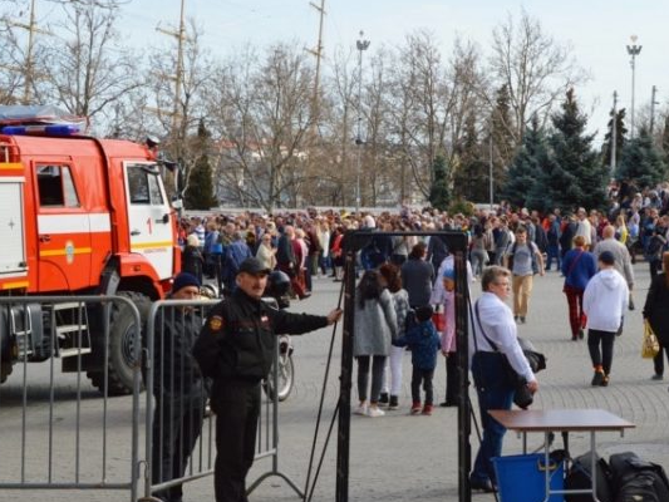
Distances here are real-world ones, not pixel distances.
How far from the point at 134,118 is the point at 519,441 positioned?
42613mm

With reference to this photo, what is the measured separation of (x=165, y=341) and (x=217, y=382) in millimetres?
466

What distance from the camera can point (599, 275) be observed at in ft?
53.6

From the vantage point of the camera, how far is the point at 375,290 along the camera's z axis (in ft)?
45.9

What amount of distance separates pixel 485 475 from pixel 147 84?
4345 cm

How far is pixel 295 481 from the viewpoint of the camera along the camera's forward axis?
10.8m

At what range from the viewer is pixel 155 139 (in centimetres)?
1794

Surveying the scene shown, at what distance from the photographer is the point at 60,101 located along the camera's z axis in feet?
162

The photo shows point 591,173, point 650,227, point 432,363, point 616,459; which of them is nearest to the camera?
point 616,459

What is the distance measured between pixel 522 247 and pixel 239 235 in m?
11.3

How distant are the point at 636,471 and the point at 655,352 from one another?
25.4 feet

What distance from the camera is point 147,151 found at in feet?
59.0

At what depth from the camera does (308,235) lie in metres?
40.8

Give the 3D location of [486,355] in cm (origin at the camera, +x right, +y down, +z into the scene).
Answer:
(105, 72, 988)

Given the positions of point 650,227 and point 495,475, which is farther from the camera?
point 650,227

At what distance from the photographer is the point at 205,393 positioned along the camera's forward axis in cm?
928

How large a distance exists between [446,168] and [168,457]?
230 ft

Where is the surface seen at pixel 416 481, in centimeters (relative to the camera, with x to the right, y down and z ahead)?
(61, 172, 1070)

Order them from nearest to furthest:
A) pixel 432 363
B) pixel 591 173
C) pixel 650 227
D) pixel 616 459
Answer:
1. pixel 616 459
2. pixel 432 363
3. pixel 650 227
4. pixel 591 173

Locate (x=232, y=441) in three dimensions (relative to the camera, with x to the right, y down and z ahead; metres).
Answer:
(-0.60, 1.13, 8.62)

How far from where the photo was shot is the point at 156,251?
17.7 m

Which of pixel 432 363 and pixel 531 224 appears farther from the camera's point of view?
pixel 531 224
